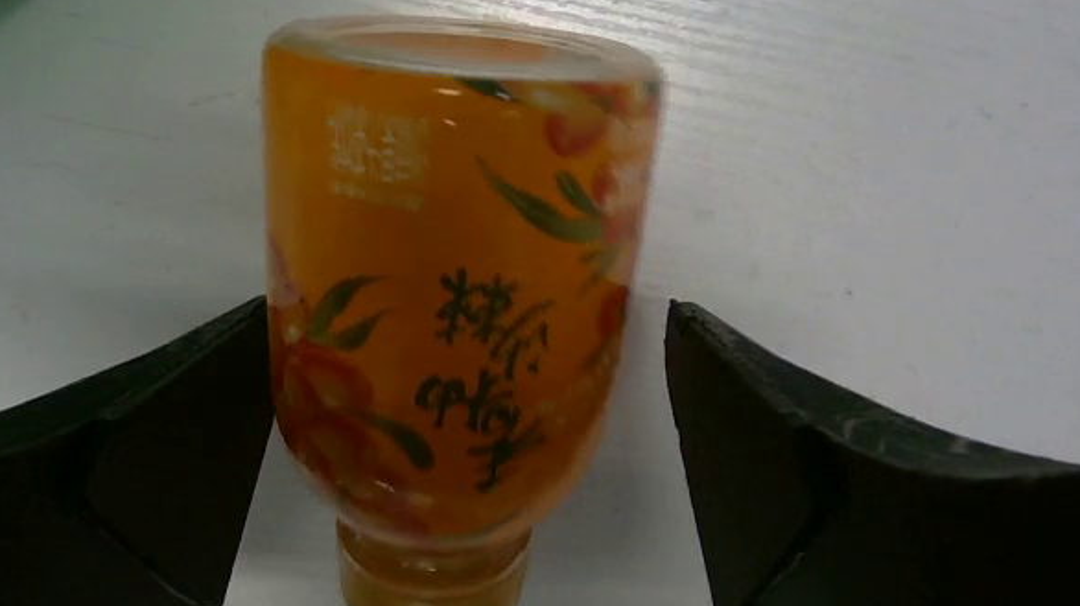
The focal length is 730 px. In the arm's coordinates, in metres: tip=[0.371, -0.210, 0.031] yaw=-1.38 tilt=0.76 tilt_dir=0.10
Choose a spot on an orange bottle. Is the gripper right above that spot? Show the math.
Orange bottle: at (448, 247)
Going straight down, the gripper lands at: (472, 316)
Error right in the image ≈ -0.005 m
Error up in the image ≈ 0.021 m
Image right, in the arm's axes = (cos(yaw), sin(yaw)) = (cos(-1.38), sin(-1.38)) = (0.190, -0.982)
Image up, in the arm's axes = (-sin(yaw), cos(yaw)) = (0.982, 0.190)
Move = error right * image right + error up * image up = -0.005 * (0.190, -0.982) + 0.021 * (0.982, 0.190) = (0.020, 0.009) m
Goal = tip + move = (0.371, -0.210) + (0.020, 0.009) = (0.391, -0.201) m
Length of the move = sqrt(0.020^2 + 0.009^2) = 0.022 m
Lined up (within 0.02 m)? 0.022 >= 0.02, so no
